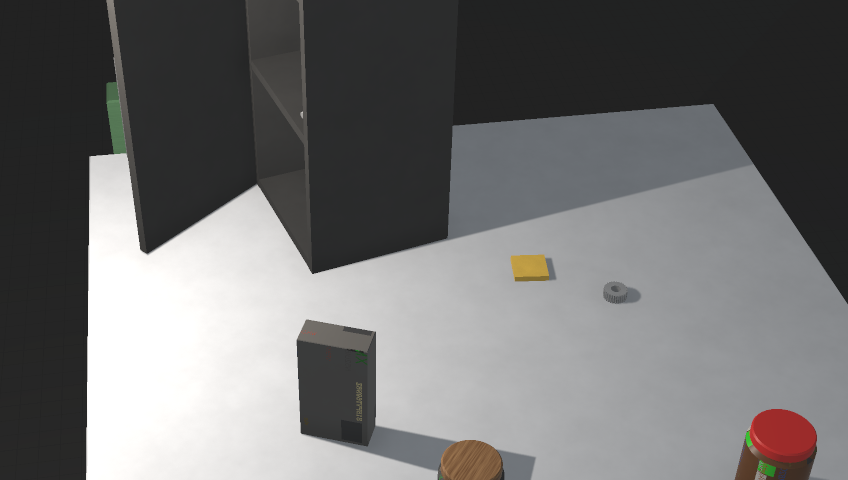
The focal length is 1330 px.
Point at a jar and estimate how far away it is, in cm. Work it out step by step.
Pixel: (778, 447)
Edge pixels: (743, 444), (815, 444)
Apparent span = 815 - 743 = 72 px
Real span ≈ 8.1 cm
Distance from the camera = focal length * real span / apparent span = 1330 * 8.1 / 72 = 149.6 cm
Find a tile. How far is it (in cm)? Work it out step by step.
Pixel: (529, 268)
Edge pixels: (512, 268), (547, 268)
Apparent span = 547 - 512 = 35 px
Real span ≈ 5.1 cm
Distance from the camera = focal length * real span / apparent span = 1330 * 5.1 / 35 = 193.8 cm
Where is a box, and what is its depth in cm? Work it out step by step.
Pixel: (337, 382)
Edge pixels: (298, 383), (375, 383)
Apparent span = 375 - 298 = 77 px
Real span ≈ 9.4 cm
Distance from the camera = focal length * real span / apparent span = 1330 * 9.4 / 77 = 162.4 cm
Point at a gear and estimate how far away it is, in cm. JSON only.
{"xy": [615, 292], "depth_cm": 189.0}
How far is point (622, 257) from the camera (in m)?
1.976
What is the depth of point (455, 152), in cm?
218.3
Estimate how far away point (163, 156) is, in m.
1.893
